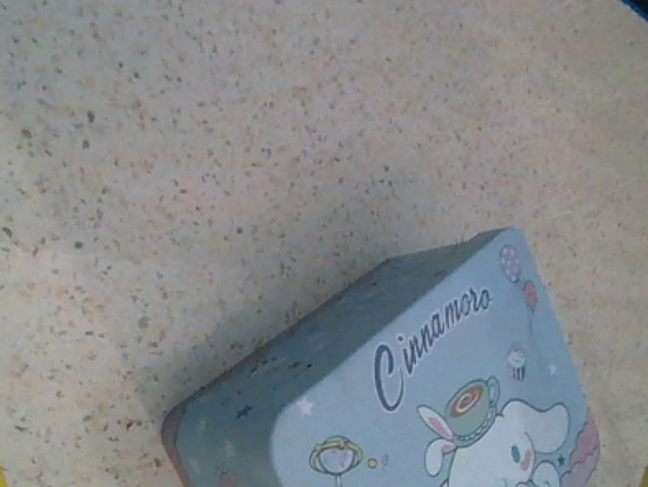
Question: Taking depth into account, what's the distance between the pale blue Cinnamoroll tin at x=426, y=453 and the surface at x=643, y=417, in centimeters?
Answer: 37

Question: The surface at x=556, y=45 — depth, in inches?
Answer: 21

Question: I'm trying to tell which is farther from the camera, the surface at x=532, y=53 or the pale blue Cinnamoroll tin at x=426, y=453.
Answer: surface at x=532, y=53

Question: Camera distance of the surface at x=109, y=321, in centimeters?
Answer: 24

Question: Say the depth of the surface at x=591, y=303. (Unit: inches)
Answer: 20

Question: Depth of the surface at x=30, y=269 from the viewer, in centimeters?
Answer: 23

